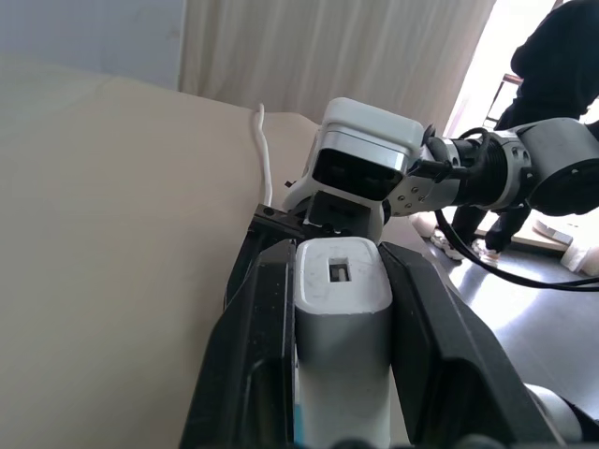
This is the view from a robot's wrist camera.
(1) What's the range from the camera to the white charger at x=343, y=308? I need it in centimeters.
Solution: 7.6 cm
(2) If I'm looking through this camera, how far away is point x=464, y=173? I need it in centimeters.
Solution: 23.8 cm
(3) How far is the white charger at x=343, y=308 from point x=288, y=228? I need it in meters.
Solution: 0.125 m
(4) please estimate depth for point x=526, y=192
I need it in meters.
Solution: 0.298 m
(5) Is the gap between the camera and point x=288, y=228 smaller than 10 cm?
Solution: No
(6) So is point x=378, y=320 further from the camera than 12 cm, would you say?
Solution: No
